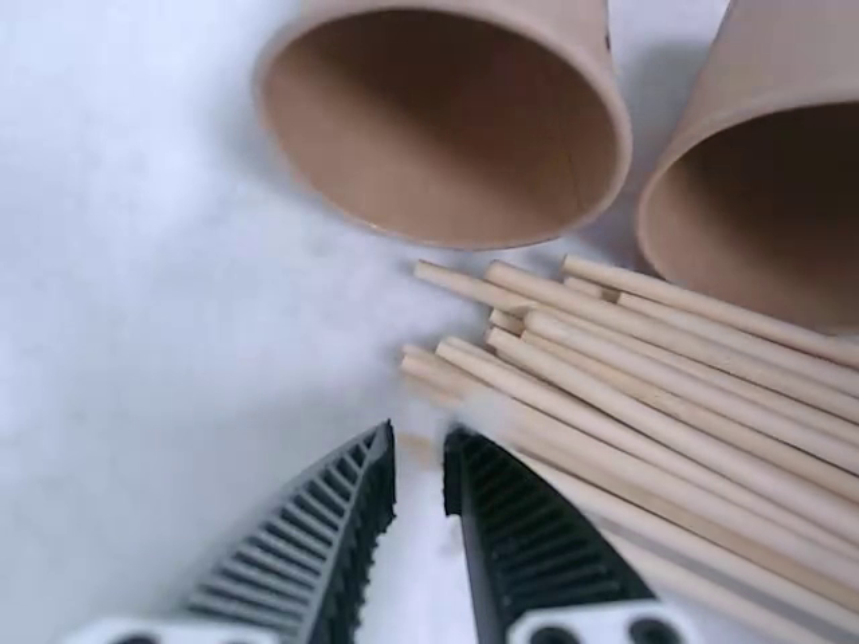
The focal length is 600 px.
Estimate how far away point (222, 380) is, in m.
0.147
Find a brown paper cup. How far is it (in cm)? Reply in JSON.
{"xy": [461, 124], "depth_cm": 16.3}
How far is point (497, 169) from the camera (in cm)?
15.6
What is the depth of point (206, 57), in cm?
16.9
